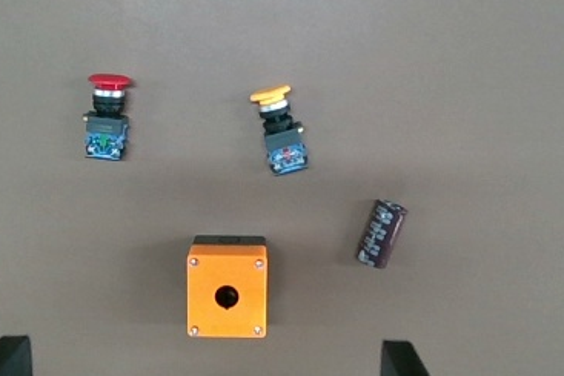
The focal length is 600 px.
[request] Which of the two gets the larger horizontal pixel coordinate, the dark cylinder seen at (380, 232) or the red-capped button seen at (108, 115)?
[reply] the dark cylinder
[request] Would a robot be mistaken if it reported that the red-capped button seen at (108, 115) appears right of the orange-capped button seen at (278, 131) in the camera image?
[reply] yes
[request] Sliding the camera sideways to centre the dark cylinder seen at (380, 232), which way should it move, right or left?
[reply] right
